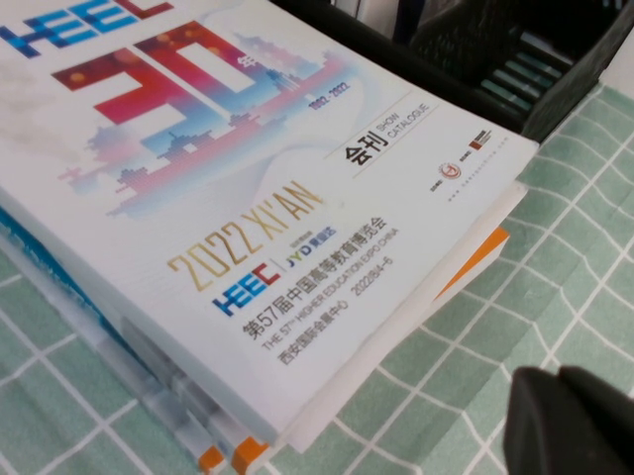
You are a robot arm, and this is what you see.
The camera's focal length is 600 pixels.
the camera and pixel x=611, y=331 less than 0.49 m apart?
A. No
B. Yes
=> B
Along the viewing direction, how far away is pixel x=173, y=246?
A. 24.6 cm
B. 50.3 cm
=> A
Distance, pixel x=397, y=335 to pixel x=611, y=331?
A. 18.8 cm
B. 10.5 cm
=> A
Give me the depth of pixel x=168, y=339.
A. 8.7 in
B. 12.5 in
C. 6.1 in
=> A
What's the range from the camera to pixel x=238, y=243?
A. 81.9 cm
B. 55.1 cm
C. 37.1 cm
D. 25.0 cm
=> D
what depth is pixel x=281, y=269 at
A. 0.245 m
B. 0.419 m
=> A
